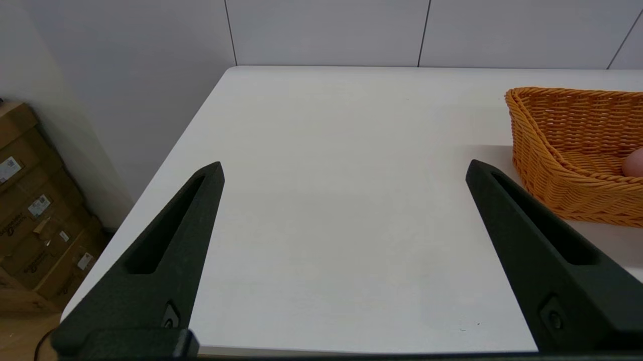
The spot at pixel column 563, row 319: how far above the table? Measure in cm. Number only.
21.0
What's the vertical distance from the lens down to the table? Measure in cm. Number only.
28.1
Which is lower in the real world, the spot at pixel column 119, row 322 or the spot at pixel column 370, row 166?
spot at pixel column 370, row 166
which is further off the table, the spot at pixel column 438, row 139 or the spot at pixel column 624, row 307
spot at pixel column 624, row 307
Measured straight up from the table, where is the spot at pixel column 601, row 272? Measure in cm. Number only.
21.9
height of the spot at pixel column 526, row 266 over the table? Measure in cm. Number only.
20.6
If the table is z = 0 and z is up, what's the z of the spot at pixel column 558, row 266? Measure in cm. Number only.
21.8
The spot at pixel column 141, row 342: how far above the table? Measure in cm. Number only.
22.1
